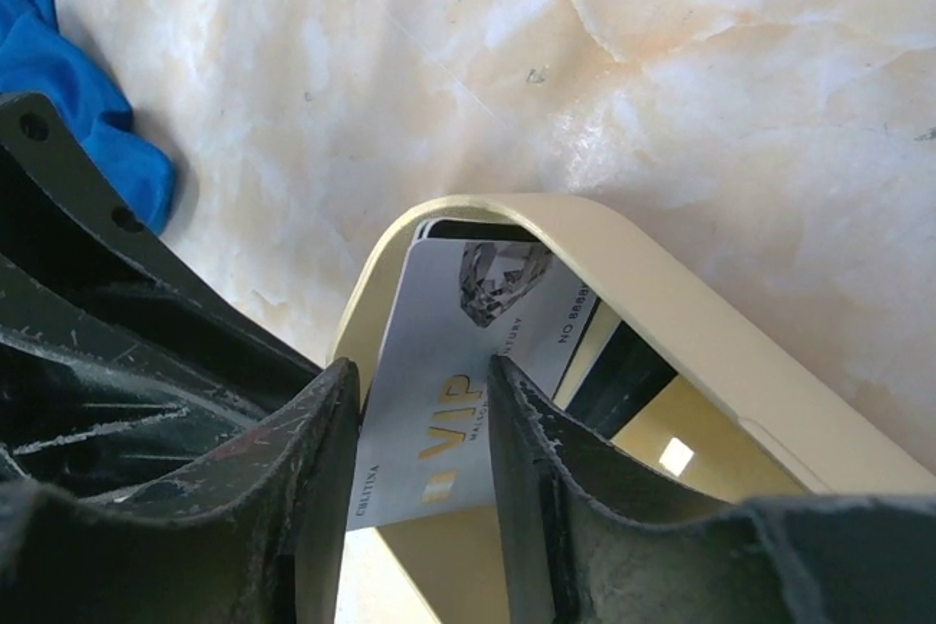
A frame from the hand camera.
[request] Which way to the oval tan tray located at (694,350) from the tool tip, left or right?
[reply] right
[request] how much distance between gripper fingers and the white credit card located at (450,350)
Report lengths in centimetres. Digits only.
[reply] 1.4
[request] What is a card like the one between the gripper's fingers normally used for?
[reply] It is normally shown to get member benefits or special treatment at a business.
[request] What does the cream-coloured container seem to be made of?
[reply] Smooth, hard plastic
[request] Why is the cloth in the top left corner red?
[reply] It isn't red; it's blue.
